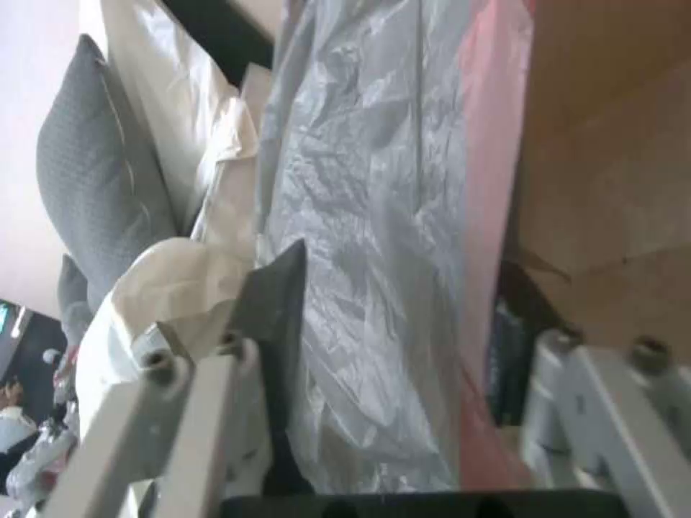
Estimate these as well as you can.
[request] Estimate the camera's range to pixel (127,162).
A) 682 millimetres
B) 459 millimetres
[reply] B
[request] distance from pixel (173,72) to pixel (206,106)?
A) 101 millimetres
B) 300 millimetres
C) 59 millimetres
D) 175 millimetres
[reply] C
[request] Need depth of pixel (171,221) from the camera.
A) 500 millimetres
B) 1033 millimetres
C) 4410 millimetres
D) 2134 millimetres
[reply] A
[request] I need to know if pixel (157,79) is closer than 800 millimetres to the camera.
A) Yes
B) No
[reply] A
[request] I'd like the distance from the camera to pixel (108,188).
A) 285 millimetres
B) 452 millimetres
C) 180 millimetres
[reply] B
